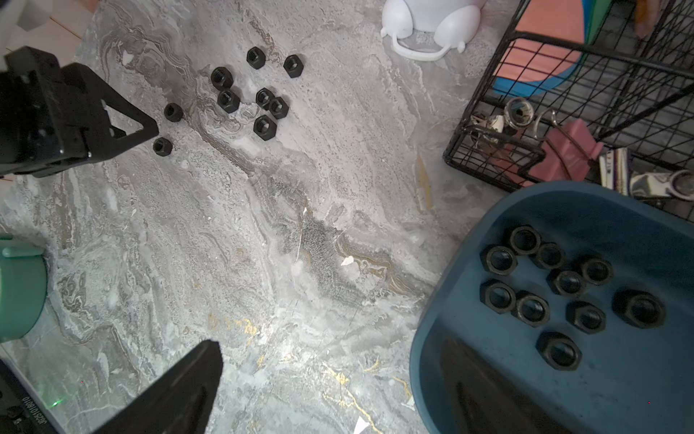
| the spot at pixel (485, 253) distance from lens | 7.5 inches |
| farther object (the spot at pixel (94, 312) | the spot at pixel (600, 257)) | The spot at pixel (94, 312) |
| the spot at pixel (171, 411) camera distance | 2.6 inches |
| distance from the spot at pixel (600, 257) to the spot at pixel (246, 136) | 12.8 inches |
